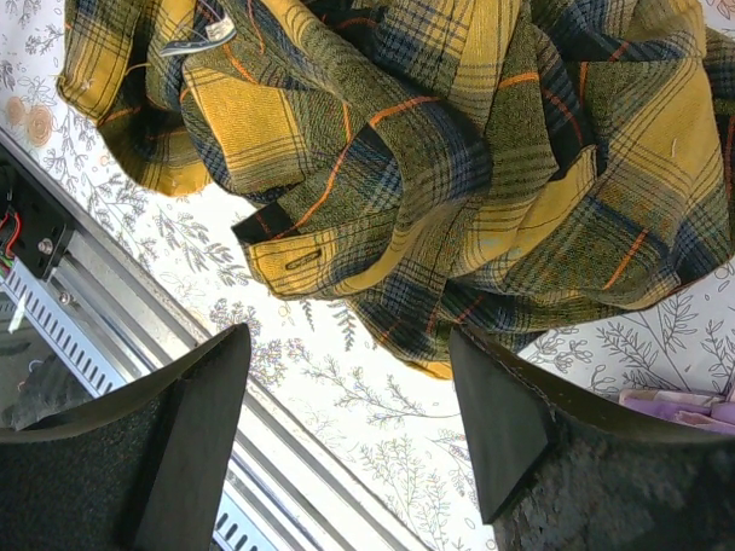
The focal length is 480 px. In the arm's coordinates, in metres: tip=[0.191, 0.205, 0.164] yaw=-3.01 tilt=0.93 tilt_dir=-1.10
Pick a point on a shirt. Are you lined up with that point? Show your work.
Shirt: pixel (491, 151)
Spot straight below the gripper: (410, 306)
Offset right in the picture ~ 0.039 m
Offset up in the picture ~ 0.056 m
Picture right, in the arm's axes = (cos(yaw), sin(yaw)) = (cos(-3.01), sin(-3.01)) = (-0.991, -0.131)
Picture up, in the arm's axes = (-sin(yaw), cos(yaw)) = (0.131, -0.991)
Move = offset right * picture right + offset up * picture up = 0.039 * (-0.991, -0.131) + 0.056 * (0.131, -0.991) = (-0.031, -0.061) m
Goal = tip + move = (0.191, 0.205) + (-0.031, -0.061) = (0.160, 0.144) m
Length of the move = sqrt((-0.031)**2 + (-0.061)**2) = 0.068 m
Lined up (within 0.02 m)? 0.068 >= 0.02, so no
